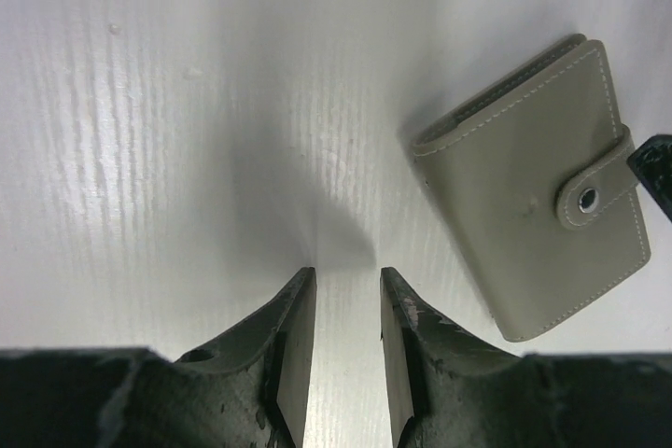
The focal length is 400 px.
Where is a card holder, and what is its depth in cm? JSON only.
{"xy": [520, 158], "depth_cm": 14.1}
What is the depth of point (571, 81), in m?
0.14
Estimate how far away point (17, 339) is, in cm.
12.6
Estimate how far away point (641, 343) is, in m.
0.23
